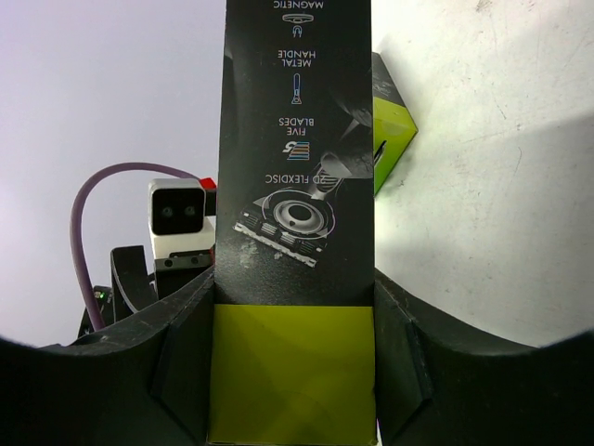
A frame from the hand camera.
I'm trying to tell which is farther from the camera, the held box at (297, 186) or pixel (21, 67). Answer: pixel (21, 67)
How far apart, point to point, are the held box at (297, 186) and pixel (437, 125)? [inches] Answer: 10.6 in
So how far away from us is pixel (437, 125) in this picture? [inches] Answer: 13.5 in
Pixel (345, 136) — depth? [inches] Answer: 4.9 in
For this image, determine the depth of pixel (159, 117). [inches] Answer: 28.3 in
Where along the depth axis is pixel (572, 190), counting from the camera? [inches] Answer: 8.3 in
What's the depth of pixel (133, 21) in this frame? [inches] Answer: 27.7 in
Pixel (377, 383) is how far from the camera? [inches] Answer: 4.5 in
